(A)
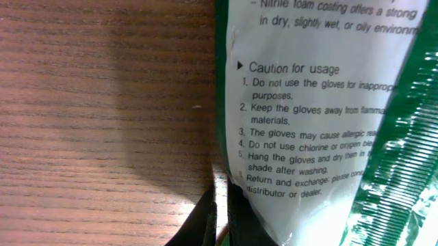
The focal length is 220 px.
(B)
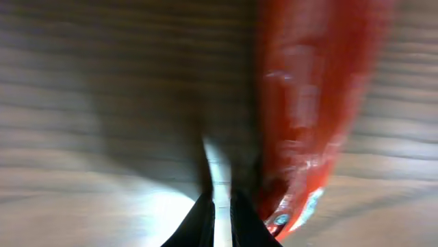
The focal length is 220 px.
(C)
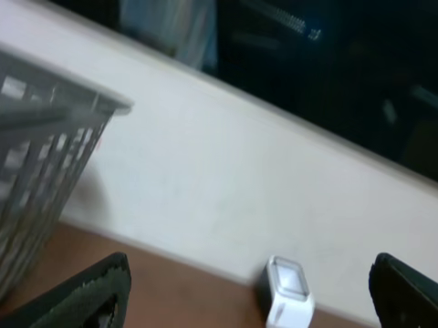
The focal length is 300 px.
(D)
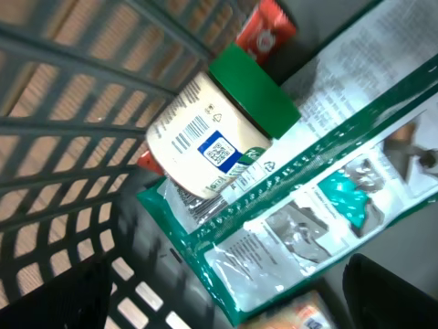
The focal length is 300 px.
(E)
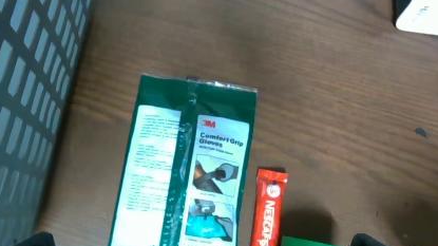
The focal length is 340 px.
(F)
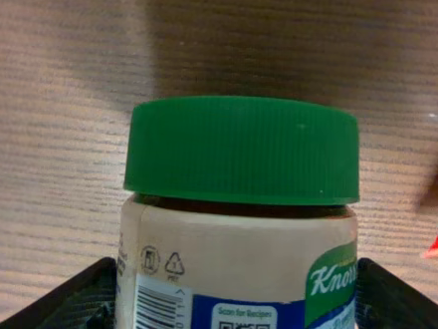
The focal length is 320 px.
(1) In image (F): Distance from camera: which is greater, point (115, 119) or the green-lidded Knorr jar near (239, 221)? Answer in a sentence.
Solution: Point (115, 119), it's more distant.
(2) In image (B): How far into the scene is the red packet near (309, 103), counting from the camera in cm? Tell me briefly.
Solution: 7.5 centimetres.
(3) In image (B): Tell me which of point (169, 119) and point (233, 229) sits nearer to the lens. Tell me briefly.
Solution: Point (169, 119), I think.
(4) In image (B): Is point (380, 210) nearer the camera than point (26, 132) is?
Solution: No.
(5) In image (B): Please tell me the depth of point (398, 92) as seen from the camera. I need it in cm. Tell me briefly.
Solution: Depth: 8.0 centimetres.
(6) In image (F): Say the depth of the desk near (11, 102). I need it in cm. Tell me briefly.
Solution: Roughly 13.0 centimetres.
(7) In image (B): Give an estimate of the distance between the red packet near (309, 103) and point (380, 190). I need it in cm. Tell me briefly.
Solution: About 6.9 centimetres, straight-line.
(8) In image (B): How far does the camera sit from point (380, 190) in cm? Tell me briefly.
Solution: Estimated at 10.7 centimetres.
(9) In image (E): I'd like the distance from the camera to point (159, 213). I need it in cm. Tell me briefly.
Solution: Roughly 35.3 centimetres.
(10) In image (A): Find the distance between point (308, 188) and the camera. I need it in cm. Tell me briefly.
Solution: 8.1 centimetres, roughly.
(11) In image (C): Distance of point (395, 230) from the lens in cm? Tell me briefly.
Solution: About 65.9 centimetres.
